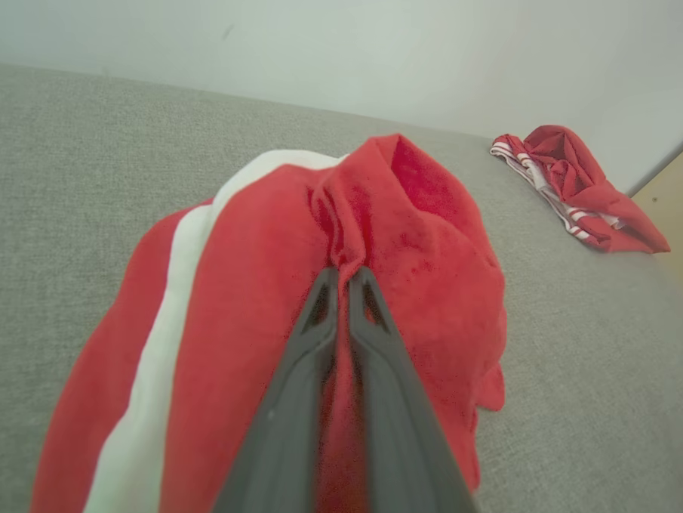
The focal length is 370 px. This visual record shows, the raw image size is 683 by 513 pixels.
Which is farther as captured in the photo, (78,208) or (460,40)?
(460,40)

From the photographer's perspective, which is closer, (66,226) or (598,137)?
(66,226)

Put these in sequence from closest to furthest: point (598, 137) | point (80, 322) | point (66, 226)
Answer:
point (80, 322)
point (66, 226)
point (598, 137)

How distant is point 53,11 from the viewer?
320 mm

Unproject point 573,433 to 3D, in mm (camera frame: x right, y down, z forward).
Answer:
(134, 102, 213)

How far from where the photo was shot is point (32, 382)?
12.2 centimetres

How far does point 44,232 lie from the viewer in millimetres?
159

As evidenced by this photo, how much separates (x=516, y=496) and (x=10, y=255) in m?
0.249

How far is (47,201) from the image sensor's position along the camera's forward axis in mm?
171

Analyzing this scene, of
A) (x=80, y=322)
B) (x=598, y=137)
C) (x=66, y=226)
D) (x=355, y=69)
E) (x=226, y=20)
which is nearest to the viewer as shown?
(x=80, y=322)

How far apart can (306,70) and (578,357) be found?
0.425m

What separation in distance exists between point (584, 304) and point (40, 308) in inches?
14.42

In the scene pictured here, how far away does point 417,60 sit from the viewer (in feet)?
1.666

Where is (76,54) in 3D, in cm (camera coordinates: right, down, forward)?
(-27.2, -20.7, 35.4)

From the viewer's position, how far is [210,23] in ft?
1.245

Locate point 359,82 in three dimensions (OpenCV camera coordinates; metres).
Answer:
(0.025, -0.241, 0.503)

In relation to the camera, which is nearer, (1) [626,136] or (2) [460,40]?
(2) [460,40]

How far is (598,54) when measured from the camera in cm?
62.8

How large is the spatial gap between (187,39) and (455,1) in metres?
0.338

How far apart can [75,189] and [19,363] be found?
95 millimetres

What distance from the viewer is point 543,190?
0.402 m

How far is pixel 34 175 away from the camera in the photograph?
179 millimetres

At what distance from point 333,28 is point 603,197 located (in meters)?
0.357
